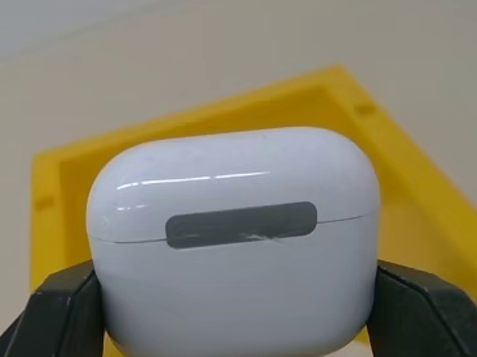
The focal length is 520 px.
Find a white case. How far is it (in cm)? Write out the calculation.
Location: (231, 247)
Endpoints: (93, 265), (376, 236)
Span in the image = sqrt((376 - 93)**2 + (265 - 236)**2) = 284 px
True span ~ 4.7 cm
Depth = focal length * true span / span in the image = 520 * 4.7 / 284 = 8.6 cm
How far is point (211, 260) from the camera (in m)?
0.084
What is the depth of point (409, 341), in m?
0.078
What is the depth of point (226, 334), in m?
0.087
